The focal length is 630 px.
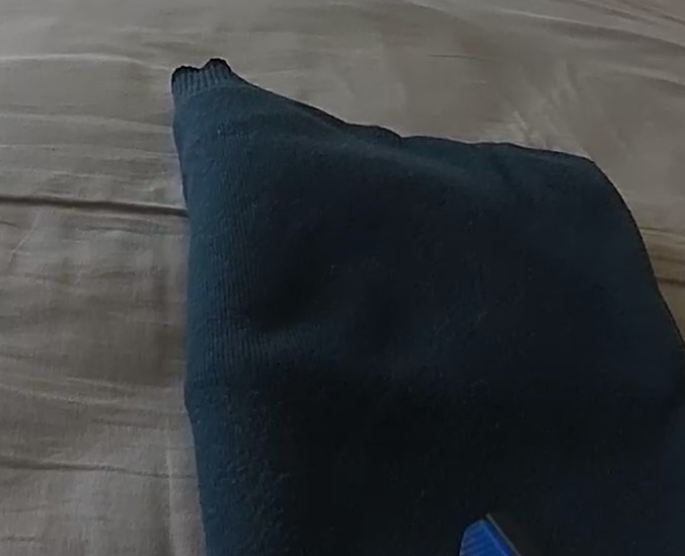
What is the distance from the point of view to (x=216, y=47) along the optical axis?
0.426 m

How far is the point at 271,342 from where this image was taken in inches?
8.17

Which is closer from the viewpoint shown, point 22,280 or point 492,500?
point 492,500

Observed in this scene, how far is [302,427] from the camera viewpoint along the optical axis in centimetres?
19.0

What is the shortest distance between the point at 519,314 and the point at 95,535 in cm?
17.7

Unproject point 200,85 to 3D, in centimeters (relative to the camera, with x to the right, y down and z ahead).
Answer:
(-7.5, -10.7, 32.4)

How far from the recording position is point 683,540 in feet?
0.637

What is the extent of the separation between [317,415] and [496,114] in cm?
31.7

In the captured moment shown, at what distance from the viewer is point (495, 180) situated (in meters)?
0.293

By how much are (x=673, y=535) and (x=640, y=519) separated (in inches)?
0.65

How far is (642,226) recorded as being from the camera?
38.6 centimetres

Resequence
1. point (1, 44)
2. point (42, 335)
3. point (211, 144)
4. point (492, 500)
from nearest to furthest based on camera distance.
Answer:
point (492, 500) < point (42, 335) < point (211, 144) < point (1, 44)

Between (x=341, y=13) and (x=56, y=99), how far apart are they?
27.1 cm

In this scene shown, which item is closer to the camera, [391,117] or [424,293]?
[424,293]

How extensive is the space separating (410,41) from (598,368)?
1.151 ft

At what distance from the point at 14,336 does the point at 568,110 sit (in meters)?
0.437

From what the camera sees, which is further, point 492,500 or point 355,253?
point 355,253

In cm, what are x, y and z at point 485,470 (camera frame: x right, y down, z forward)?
(5.0, 6.2, 19.7)

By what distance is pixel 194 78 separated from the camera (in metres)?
0.332

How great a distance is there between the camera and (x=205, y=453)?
0.612 ft

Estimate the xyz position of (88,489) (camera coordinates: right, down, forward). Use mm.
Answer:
(-86, 74, 192)

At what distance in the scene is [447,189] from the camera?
0.275 m

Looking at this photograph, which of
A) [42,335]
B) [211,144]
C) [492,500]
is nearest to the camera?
[492,500]
